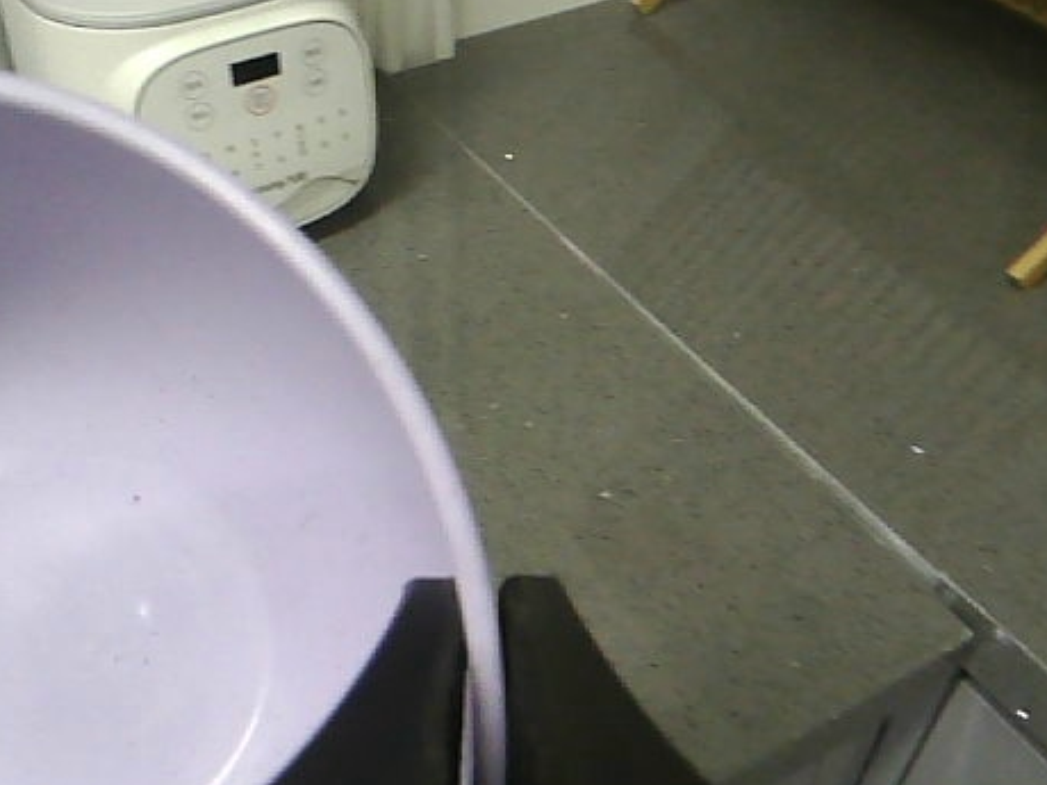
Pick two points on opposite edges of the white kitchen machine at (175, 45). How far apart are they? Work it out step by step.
Actual span ≈ 21.1 cm
Edge pixels: (10, 45), (367, 45)
Span in the image = 367 − 10 = 357 px
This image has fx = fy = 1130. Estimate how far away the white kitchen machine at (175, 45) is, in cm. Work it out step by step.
Distance = focal length × actual span ÷ span in the image = 1130 × 21.1 ÷ 357 = 66.8 cm
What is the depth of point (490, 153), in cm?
83.9
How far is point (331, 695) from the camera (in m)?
0.159
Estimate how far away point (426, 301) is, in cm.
70.5
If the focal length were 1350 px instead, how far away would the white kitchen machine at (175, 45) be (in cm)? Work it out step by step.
Distance = focal length × actual span ÷ span in the image = 1350 × 21.1 ÷ 357 = 79.8 cm
